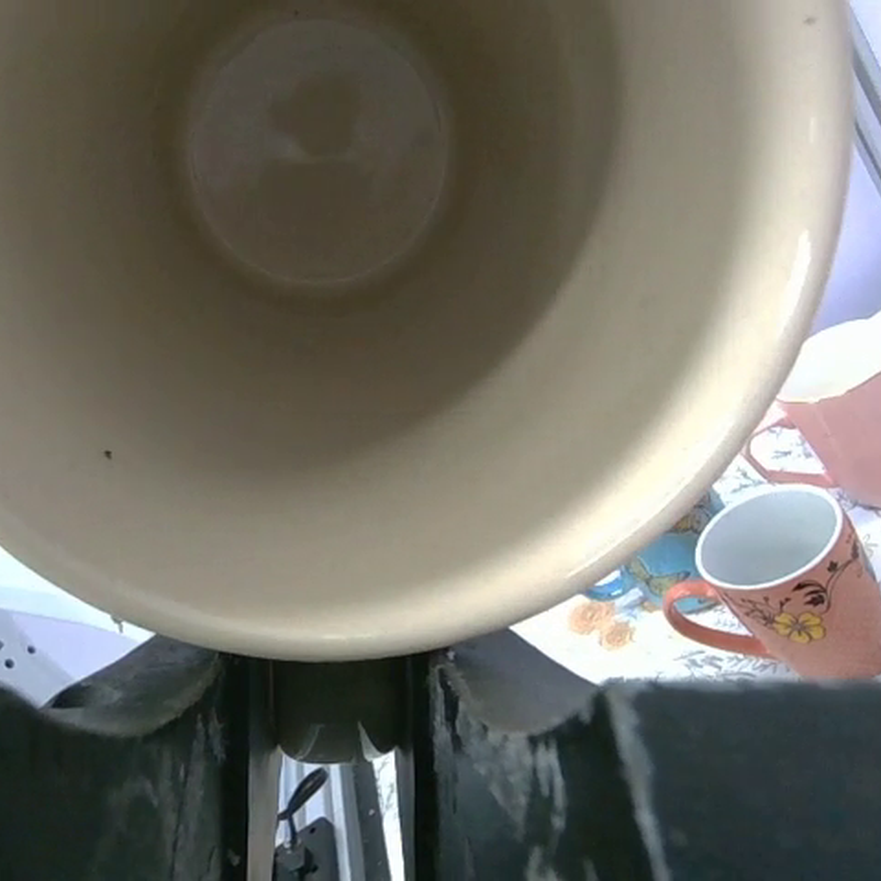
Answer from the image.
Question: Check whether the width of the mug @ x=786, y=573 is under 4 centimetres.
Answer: no

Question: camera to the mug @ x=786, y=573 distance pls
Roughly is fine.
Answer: ~45 centimetres

